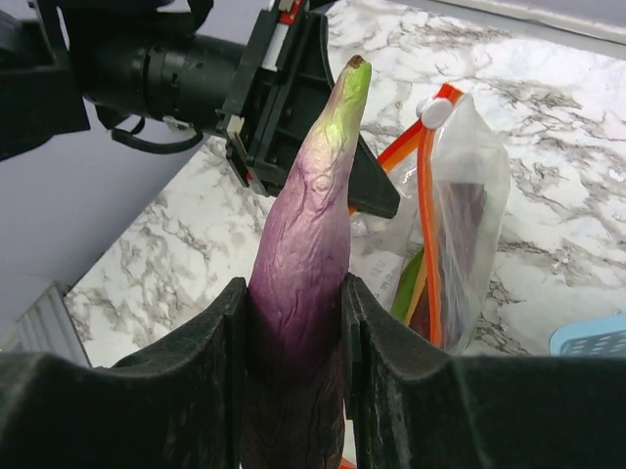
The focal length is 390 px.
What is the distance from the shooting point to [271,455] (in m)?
0.122

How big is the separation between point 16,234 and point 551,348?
2.251ft

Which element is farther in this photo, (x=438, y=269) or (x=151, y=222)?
(x=151, y=222)

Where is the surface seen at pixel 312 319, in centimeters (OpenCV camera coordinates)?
(-0.1, 2.6, 12.0)

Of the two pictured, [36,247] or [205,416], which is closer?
[205,416]

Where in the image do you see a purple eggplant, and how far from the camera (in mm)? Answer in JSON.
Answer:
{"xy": [308, 234], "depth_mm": 121}

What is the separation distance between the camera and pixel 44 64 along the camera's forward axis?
7.51 inches

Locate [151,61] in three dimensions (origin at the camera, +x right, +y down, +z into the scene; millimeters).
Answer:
(-91, -97, 212)

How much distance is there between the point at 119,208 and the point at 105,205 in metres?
0.024

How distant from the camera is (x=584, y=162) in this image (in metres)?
0.381

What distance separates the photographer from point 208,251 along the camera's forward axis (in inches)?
21.11

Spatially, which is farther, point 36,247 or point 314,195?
point 36,247

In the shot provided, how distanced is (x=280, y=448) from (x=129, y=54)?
21.3cm

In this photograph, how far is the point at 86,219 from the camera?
62.3 cm

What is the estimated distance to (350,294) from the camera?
11.9cm

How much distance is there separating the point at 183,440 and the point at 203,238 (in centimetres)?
50.5

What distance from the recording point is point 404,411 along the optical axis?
5.3 cm

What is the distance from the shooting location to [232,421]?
0.323 ft
